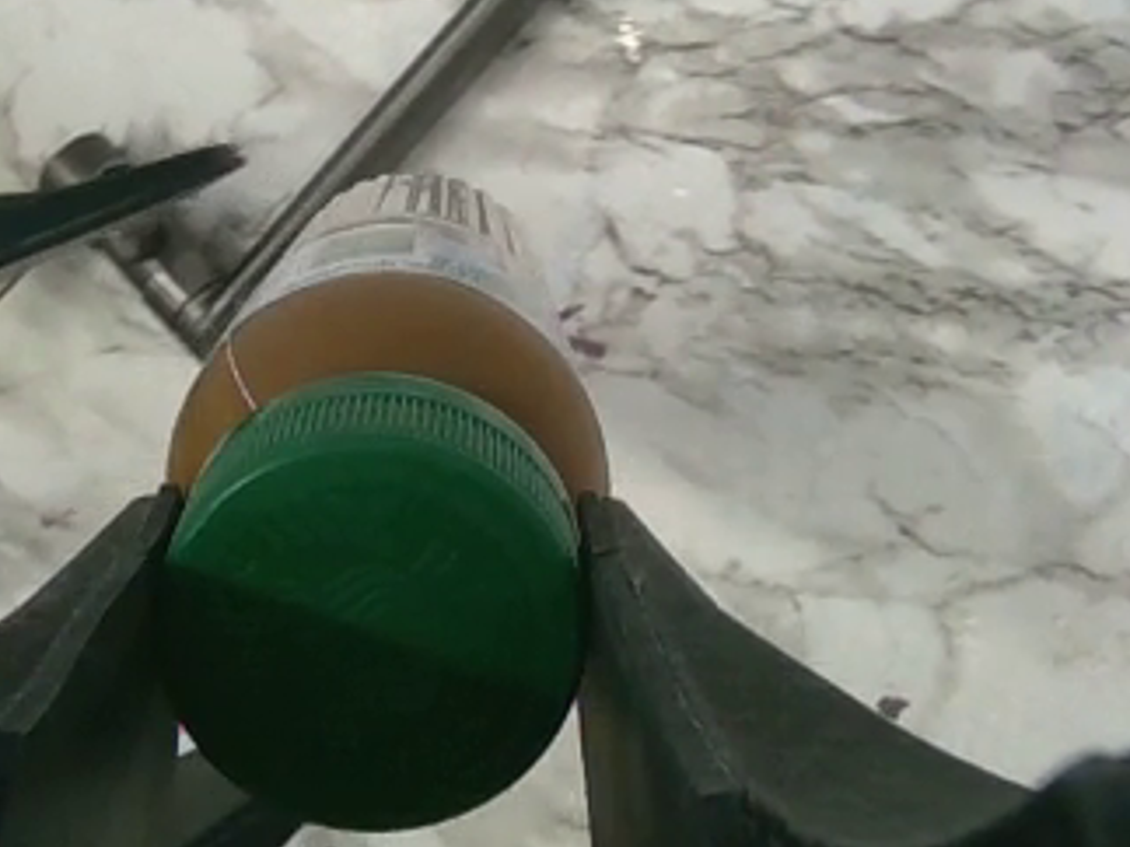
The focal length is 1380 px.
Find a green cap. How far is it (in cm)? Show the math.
Location: (372, 614)
Opposite edges: (372, 376), (372, 827)
Span in pixels = 827 - 376 = 451 px
Actual span ≈ 4.4 cm
Depth = focal length × actual span / span in pixels = 1380 × 4.4 / 451 = 13.5 cm
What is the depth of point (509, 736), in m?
0.13
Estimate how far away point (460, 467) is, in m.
0.12
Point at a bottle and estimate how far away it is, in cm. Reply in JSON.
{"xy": [386, 456], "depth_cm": 12.5}
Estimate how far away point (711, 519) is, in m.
0.41
